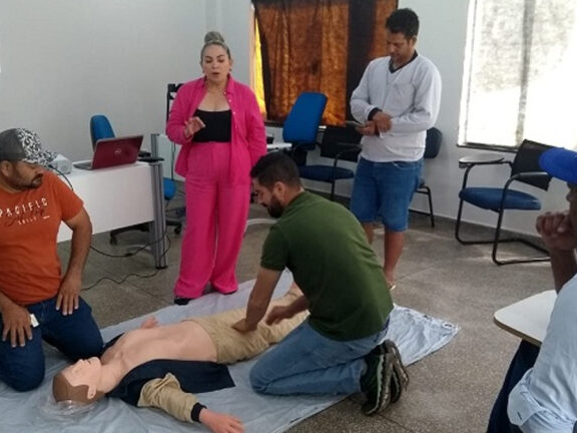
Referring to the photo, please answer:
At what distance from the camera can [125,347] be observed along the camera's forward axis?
2132mm

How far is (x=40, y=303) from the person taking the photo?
7.42 feet

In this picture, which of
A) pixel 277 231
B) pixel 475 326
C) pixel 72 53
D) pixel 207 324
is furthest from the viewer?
pixel 72 53

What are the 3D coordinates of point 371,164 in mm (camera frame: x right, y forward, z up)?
(465, 3095, 292)

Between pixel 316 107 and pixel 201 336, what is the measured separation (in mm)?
3198

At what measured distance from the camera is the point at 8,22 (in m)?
4.83

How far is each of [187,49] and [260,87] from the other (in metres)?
0.97

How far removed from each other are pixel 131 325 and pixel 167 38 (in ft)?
13.6

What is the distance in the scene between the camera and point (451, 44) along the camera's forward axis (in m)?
4.48

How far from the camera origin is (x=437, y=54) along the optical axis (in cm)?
458

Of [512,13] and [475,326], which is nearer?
[475,326]

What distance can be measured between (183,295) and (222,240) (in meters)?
0.39

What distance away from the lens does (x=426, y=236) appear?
14.5ft

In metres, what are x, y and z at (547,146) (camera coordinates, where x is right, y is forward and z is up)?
(1.81, 3.88, 0.49)

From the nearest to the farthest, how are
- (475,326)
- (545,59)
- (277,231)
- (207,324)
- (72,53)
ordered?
1. (277,231)
2. (207,324)
3. (475,326)
4. (545,59)
5. (72,53)

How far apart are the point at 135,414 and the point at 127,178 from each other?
172cm

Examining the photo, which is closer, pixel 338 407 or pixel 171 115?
pixel 338 407

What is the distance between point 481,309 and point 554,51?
217 centimetres

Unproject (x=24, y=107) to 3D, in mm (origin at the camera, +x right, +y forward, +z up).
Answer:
(-2516, 5077, 1036)

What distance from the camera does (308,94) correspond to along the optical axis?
16.9ft

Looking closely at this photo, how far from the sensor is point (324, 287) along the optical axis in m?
1.98

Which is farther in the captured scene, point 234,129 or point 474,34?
point 474,34

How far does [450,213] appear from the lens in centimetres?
479
